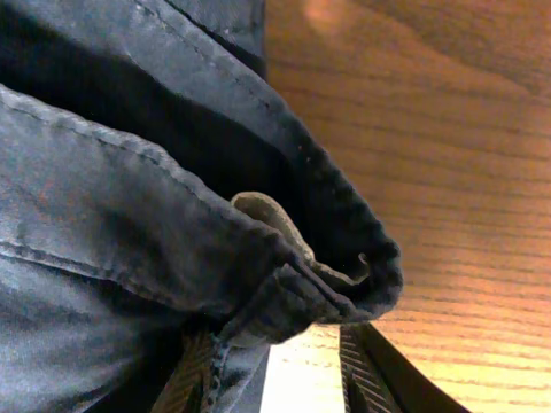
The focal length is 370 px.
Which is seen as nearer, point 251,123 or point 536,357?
point 251,123

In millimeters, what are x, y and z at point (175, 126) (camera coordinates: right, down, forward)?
(-24, -19, 88)

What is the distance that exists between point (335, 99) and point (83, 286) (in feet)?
0.249

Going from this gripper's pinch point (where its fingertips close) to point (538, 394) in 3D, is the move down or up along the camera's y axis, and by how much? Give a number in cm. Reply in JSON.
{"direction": "down", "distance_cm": 2.3}

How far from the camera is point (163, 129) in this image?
88mm

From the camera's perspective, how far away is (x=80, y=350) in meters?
0.092

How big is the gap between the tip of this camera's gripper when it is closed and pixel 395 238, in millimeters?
43

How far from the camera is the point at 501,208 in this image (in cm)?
10.1

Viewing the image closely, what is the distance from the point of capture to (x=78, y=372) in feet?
0.308

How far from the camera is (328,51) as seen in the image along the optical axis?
9.0cm

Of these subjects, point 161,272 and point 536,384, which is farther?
point 536,384

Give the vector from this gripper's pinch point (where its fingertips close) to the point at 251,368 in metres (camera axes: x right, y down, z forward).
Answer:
(-0.005, 0.008, 0.001)

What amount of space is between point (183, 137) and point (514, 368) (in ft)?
0.385

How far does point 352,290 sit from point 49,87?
0.272 ft

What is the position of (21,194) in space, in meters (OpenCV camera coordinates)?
(-0.057, -0.003, 0.082)

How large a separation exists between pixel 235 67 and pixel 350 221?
0.143 feet

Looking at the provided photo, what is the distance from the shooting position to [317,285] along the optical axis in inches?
3.15

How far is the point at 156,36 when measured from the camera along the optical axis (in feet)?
0.270

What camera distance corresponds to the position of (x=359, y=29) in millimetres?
89

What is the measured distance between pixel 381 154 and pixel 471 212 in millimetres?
30

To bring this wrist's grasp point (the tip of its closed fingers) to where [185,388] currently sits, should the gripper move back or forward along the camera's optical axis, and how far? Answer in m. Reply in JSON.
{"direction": "back", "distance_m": 0.023}

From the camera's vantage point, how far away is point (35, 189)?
82 mm

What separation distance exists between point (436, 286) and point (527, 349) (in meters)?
0.037

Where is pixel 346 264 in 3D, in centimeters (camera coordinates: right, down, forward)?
(1.7, 1.4, 8.8)
